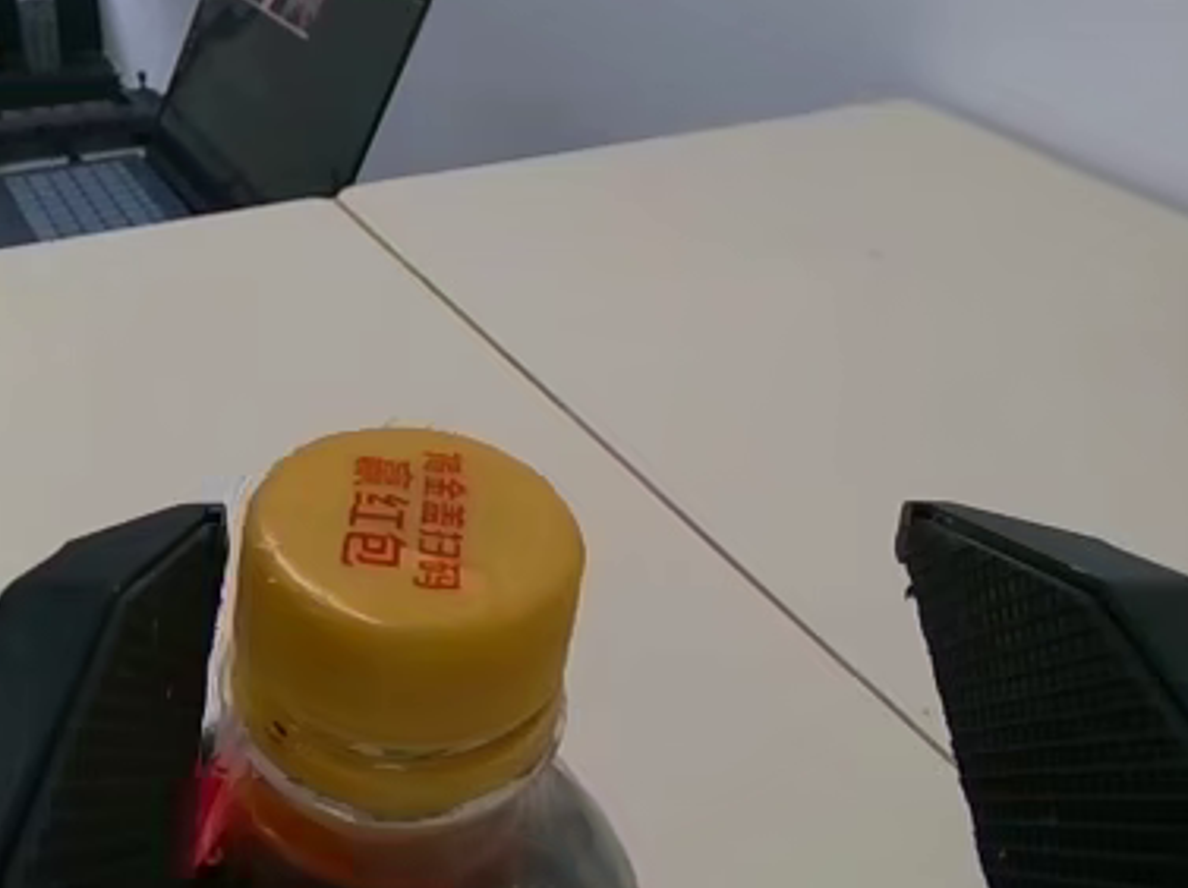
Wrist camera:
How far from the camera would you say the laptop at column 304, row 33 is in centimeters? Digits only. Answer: 90.0
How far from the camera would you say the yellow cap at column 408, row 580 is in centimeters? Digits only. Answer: 8.9
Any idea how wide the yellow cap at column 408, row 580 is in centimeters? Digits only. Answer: 2.5
